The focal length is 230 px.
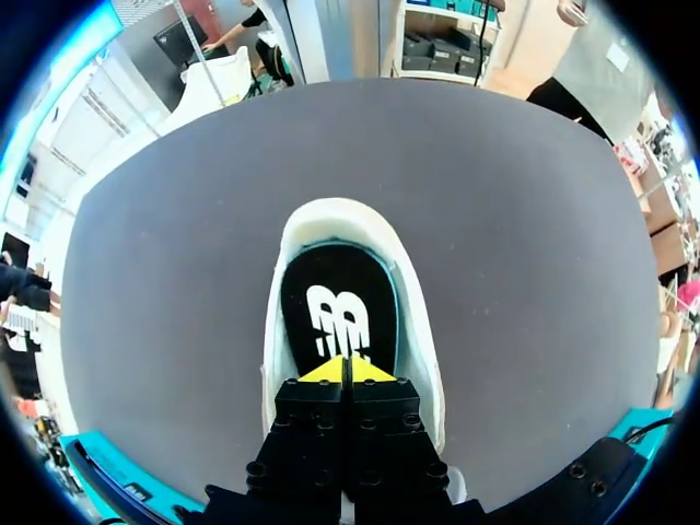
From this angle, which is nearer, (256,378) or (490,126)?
(256,378)

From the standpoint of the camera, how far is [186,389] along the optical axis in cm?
18.7

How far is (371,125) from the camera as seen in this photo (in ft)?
0.829

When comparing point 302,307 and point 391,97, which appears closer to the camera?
point 302,307

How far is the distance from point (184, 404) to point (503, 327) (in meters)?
0.354

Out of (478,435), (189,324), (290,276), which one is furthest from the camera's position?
(189,324)

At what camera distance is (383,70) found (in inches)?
20.90

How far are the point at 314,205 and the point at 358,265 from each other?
32 millimetres

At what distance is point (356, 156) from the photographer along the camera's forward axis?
0.240 metres

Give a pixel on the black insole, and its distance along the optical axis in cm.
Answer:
[340, 296], 10.7 cm

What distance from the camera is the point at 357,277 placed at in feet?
0.337

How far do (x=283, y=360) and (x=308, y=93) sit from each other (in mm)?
365

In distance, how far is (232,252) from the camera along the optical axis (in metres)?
0.222

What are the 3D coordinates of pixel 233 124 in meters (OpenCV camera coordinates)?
(-0.180, -0.226, 0.280)

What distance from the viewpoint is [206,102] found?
2.855 ft

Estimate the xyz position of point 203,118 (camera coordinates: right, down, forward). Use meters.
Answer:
(-0.266, -0.275, 0.298)

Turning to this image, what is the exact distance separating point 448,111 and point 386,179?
0.173 m

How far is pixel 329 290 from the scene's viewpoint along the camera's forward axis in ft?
0.348
